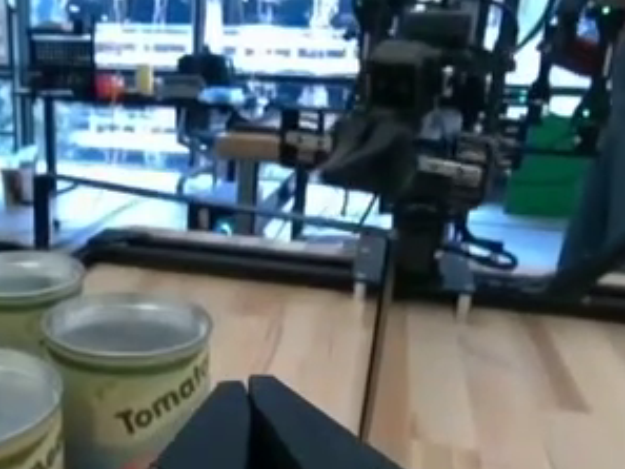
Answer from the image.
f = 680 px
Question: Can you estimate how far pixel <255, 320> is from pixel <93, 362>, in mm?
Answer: 426 mm

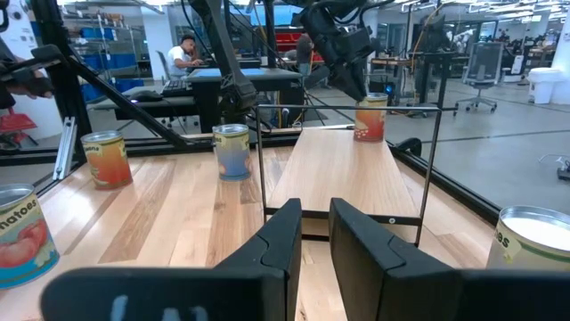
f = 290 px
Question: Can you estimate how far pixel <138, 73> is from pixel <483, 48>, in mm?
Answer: 5282 mm

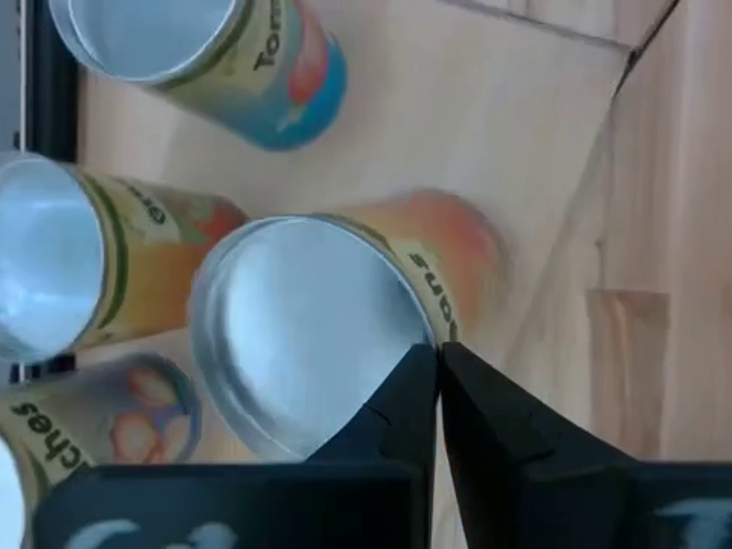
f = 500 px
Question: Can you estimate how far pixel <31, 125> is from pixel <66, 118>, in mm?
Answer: 20 mm

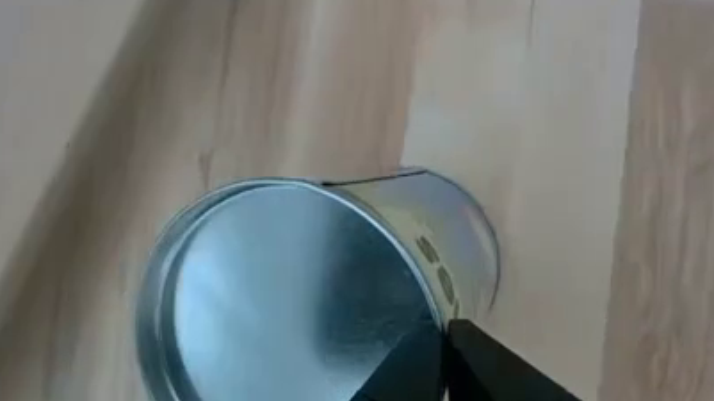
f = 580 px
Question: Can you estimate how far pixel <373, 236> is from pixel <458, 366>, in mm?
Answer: 40 mm

